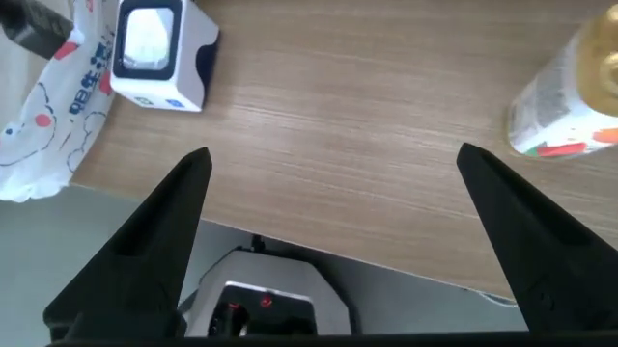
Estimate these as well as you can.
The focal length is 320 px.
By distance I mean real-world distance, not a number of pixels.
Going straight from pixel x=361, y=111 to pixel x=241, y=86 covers 15.0 cm.
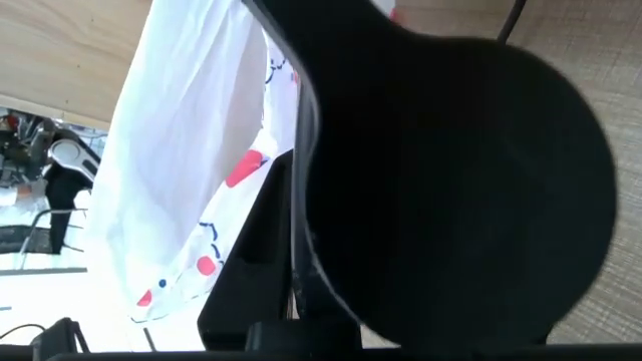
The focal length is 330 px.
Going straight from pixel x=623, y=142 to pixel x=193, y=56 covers 32.3 cm.
